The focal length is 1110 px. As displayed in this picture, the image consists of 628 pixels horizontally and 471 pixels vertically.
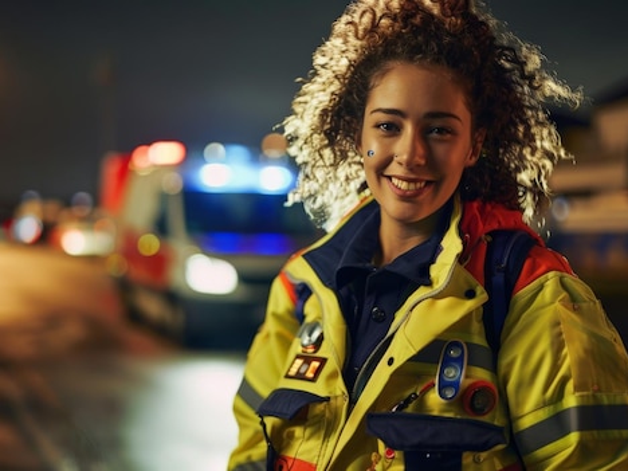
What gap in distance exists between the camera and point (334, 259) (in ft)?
8.11

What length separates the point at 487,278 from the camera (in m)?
2.15

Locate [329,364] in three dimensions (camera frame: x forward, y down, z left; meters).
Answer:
(2.29, 0.27, -0.03)

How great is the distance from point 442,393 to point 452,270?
24cm

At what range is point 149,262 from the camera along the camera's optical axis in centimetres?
1536

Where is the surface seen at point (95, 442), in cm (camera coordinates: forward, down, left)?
(798, 150, 158)

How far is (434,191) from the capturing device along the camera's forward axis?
90.8 inches

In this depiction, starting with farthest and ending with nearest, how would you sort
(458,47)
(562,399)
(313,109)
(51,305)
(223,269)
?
(51,305)
(223,269)
(313,109)
(458,47)
(562,399)

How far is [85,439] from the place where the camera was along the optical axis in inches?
317

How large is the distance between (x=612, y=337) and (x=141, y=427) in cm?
698

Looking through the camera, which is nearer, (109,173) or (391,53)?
(391,53)

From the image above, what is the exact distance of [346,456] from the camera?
2206 mm

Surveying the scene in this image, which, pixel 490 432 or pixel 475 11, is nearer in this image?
pixel 490 432

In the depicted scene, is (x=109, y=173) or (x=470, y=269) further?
(x=109, y=173)

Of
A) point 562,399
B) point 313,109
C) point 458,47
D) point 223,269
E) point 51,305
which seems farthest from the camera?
point 51,305

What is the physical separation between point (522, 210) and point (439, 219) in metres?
0.27

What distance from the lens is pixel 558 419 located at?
6.46 ft

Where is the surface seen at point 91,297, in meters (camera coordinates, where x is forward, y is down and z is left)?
(22.42, 1.26, 4.53)

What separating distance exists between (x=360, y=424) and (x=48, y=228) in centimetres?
5849

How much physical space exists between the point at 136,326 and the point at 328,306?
14603 millimetres

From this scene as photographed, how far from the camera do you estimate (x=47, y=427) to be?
27.9 ft

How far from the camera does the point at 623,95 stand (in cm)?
5253

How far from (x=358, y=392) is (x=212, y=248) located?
38.3 feet
